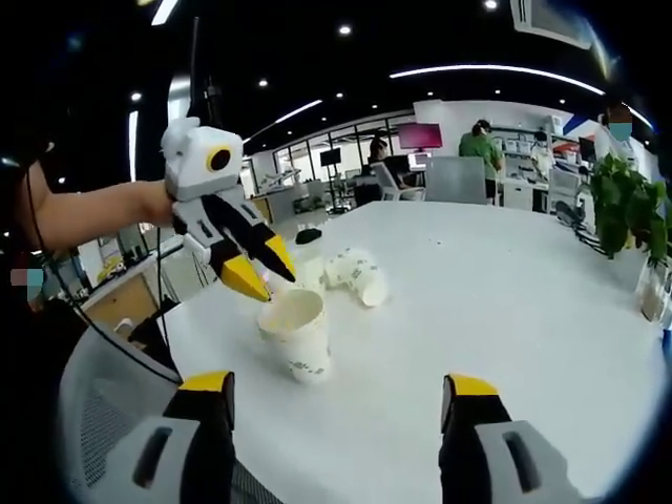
point column 393, row 426 depth from viewpoint: 17.1cm
farther one between point column 490, row 173 and point column 198, row 383: point column 490, row 173
point column 363, row 276 z distance from camera: 34.9cm
depth to point column 179, row 403: 6.2cm
point column 169, row 284 distance to camera: 151.2cm
point column 278, row 214 depth estimate: 485.3cm
